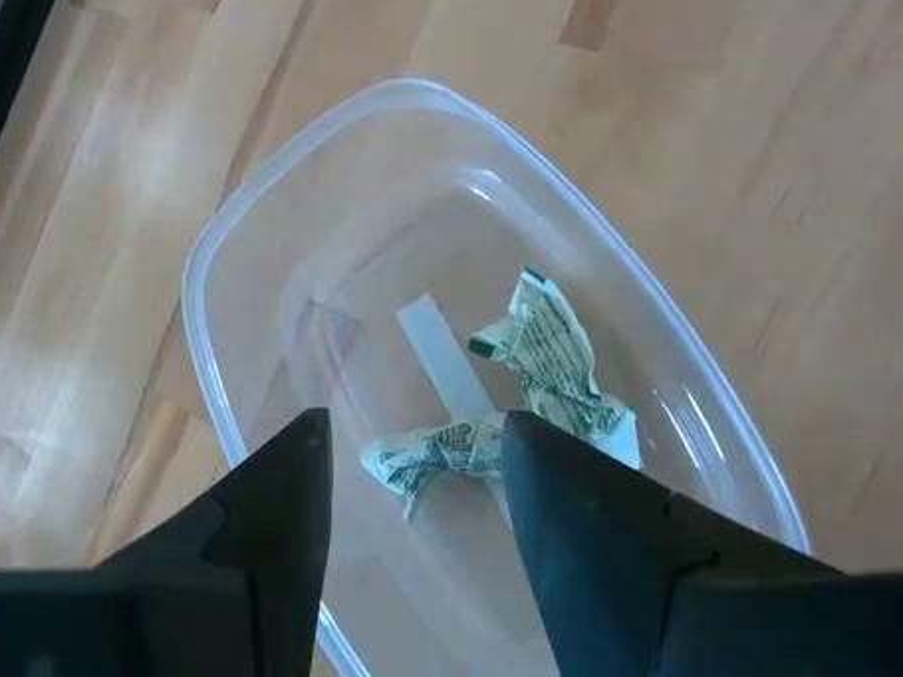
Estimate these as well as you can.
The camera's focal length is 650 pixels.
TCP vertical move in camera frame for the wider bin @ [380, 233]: up
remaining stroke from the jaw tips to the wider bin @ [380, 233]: 9 cm
